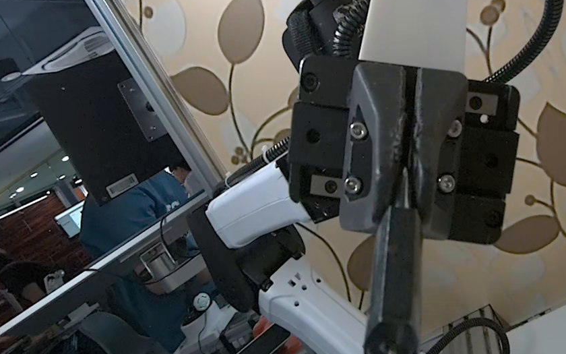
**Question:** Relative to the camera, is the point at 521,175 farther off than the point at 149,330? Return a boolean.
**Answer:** false

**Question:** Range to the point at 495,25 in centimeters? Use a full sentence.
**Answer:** The photo places the point at 495,25 at a depth of 60.0 cm.

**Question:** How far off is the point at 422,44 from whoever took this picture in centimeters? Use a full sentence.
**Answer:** From the viewpoint of this photo, the point at 422,44 is 19.2 cm away.

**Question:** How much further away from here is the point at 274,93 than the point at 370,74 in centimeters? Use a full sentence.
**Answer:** Depth-wise, the point at 274,93 exceeds the point at 370,74 by 57.3 cm.

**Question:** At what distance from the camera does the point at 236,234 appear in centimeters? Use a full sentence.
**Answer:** Looking through the camera, the point at 236,234 is about 49.7 cm away.

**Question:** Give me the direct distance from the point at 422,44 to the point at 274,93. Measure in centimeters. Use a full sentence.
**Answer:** Taking depth into account, the point at 422,44 and the point at 274,93 are 56.2 cm apart.

